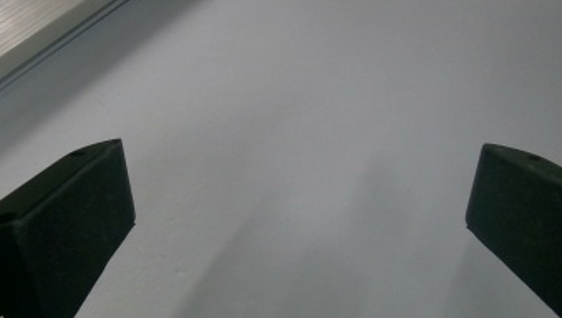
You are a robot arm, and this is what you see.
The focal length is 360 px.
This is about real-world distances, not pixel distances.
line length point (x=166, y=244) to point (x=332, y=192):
0.07m
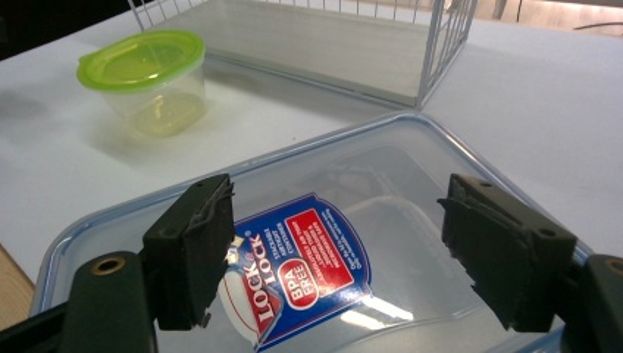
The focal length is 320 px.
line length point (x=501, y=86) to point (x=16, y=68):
0.58m
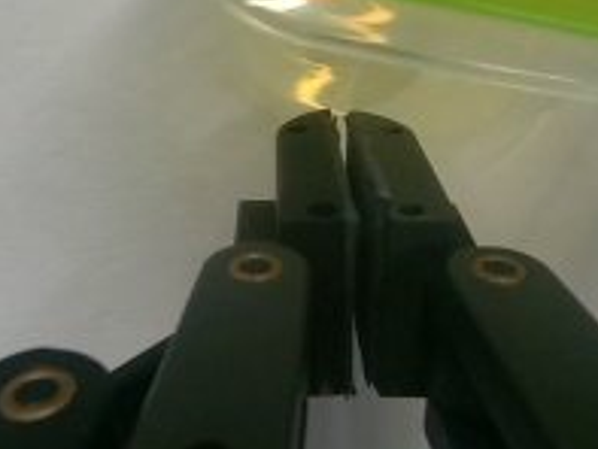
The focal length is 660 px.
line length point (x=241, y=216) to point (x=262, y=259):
0.02m
